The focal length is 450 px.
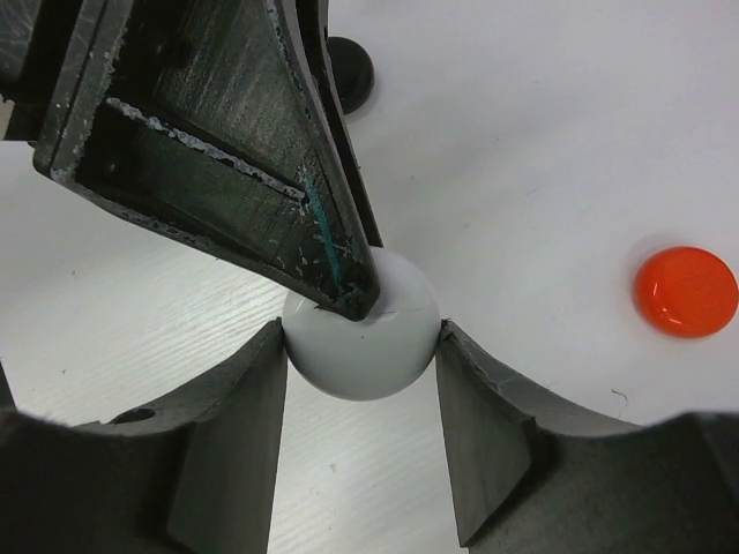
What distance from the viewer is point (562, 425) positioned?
66 mm

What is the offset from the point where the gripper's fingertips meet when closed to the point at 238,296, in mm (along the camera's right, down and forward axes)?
(-75, -7, 113)

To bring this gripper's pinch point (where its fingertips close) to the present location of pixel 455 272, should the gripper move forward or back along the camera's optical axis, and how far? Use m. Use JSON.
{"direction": "forward", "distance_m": 0.108}

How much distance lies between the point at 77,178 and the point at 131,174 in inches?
0.47

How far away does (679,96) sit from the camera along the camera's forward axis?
0.886 ft

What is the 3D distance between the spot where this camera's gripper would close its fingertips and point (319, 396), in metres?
0.114

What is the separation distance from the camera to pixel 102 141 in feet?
0.329

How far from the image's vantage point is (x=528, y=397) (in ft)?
0.279

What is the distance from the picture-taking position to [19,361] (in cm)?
26.3

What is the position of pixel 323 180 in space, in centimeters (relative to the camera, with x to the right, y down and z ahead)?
(-1.1, -2.4, 11.1)

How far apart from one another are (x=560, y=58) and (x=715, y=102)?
0.094 meters

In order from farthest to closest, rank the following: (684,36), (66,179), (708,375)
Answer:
(684,36), (708,375), (66,179)

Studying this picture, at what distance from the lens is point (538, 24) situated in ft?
0.935

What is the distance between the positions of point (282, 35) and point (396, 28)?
0.225 meters

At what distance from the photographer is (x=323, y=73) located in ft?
0.436

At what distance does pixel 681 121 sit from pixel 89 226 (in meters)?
0.366

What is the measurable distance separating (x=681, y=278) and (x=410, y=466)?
0.172 meters

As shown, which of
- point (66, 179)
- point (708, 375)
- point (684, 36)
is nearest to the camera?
point (66, 179)

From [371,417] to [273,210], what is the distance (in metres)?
0.163

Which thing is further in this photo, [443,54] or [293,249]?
[443,54]

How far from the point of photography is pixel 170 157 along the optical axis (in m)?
0.109

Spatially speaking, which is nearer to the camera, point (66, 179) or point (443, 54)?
point (66, 179)

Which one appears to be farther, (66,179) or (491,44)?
(491,44)

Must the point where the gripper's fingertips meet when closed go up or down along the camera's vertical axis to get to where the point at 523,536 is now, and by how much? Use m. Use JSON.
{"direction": "down", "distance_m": 0.024}

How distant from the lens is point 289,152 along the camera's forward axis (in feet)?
0.357

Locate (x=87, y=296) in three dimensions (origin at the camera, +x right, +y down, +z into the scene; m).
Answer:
(-0.169, 0.011, 0.268)

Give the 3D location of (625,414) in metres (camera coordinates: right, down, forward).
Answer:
(0.136, 0.073, 0.238)
